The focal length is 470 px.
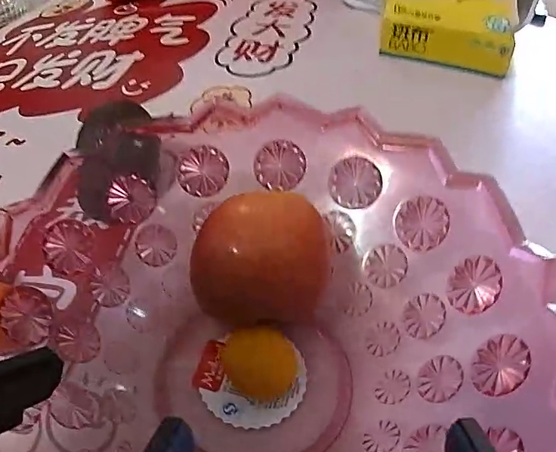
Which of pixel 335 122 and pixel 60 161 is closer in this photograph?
pixel 60 161

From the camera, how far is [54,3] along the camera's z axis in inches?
23.43

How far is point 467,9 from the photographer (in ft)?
1.301

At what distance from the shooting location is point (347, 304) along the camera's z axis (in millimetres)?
236

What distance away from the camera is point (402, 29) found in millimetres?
407

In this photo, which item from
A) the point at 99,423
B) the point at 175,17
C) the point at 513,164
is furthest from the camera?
the point at 175,17

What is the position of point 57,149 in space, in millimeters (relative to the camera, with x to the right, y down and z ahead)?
(-180, -68, 345)

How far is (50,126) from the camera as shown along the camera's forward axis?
1.208ft

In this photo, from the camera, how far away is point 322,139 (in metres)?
0.251

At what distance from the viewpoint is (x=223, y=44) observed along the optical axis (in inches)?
17.68

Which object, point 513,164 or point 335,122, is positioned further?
point 513,164

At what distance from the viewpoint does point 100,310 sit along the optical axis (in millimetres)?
221

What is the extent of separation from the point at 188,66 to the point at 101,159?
0.220 metres

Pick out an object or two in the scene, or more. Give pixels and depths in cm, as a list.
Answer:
- pink dish (498, 266): 19.8 cm
- yellow-orange tangerine (261, 362): 19.2 cm
- red-orange apple (258, 257): 19.1 cm
- bowl (498, 365): 17.7 cm
- white sticker (241, 406): 20.5 cm

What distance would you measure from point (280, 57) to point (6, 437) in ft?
1.270

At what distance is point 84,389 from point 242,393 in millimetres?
77

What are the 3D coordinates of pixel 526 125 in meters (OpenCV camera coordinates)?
(0.220, -0.100, 0.370)

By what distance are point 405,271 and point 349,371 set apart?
0.058 m
